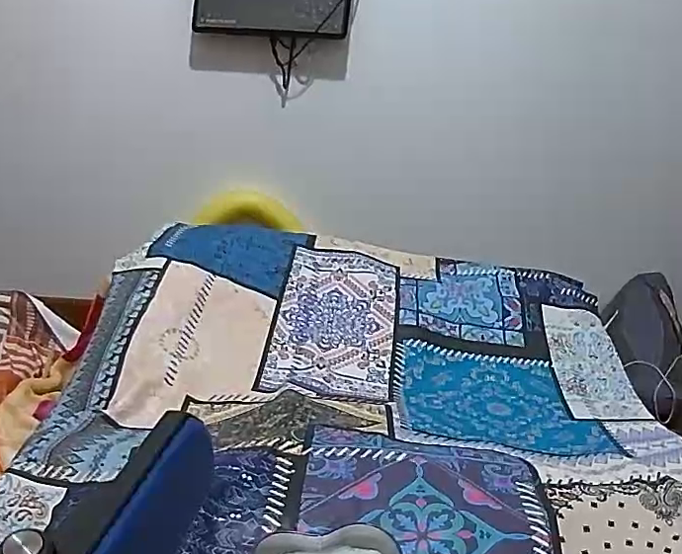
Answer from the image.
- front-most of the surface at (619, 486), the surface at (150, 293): surface at (619, 486)
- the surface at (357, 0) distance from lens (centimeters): 141
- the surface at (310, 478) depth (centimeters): 46
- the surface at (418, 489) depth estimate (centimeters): 45
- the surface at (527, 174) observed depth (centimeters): 158
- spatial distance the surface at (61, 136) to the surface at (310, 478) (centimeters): 138
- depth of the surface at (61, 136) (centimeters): 150
